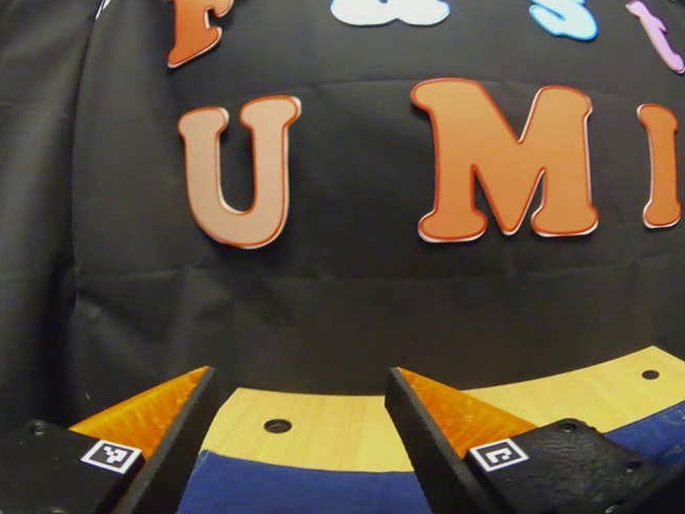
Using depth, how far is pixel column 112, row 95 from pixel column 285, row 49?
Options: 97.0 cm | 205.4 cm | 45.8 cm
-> 45.8 cm
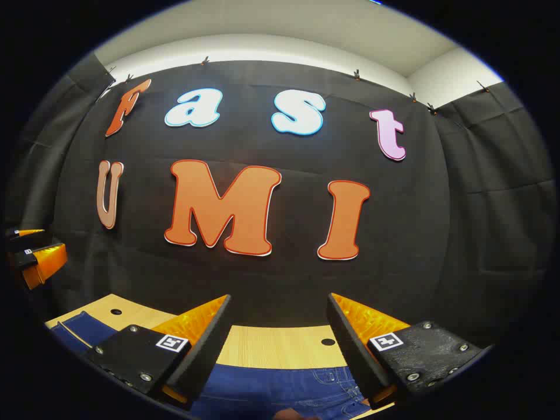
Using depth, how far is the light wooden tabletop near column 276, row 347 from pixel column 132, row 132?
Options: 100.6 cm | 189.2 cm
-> 100.6 cm
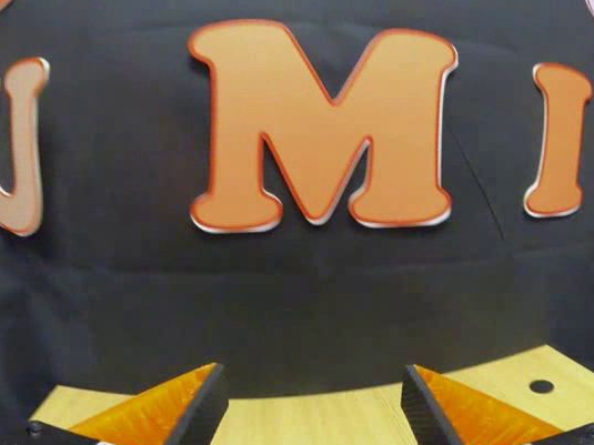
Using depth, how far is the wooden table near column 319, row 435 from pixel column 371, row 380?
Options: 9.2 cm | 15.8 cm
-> 15.8 cm
